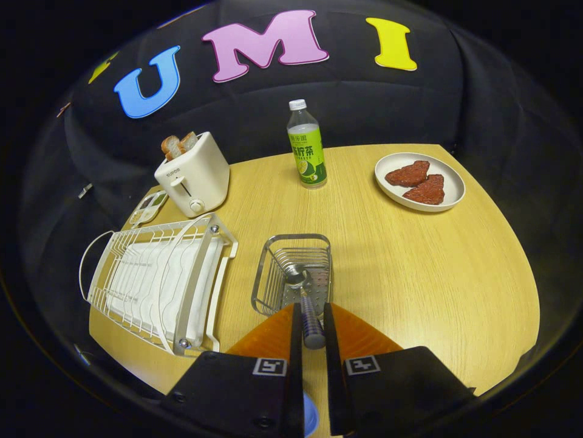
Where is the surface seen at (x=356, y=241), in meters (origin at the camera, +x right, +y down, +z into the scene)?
(0.098, 0.039, 0.286)

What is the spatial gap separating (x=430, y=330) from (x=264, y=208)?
0.370 meters

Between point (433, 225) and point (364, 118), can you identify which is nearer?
point (433, 225)

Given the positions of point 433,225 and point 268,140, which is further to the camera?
point 268,140

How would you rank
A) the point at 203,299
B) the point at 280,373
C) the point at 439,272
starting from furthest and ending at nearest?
the point at 203,299 > the point at 439,272 > the point at 280,373

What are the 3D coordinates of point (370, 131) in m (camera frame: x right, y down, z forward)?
(0.257, -0.343, 0.570)

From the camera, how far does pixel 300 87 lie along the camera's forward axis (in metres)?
0.465

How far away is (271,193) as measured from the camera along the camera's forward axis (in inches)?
16.87

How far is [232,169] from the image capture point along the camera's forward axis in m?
0.572

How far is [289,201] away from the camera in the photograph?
0.396 meters

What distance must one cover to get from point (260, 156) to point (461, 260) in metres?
0.657

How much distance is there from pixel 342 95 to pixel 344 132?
0.149m

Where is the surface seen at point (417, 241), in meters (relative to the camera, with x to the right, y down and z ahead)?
(0.188, 0.038, 0.254)

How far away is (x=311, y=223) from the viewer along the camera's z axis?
338 mm

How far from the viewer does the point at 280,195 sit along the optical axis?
1.367 ft

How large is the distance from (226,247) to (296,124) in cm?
27.9

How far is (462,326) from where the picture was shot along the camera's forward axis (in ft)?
0.454

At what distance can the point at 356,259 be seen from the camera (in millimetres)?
265

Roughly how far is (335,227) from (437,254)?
171mm

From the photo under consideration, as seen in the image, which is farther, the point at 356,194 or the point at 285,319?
the point at 356,194

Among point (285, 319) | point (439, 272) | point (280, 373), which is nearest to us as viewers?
point (280, 373)

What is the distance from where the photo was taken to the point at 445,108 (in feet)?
1.469

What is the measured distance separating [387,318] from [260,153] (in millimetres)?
646
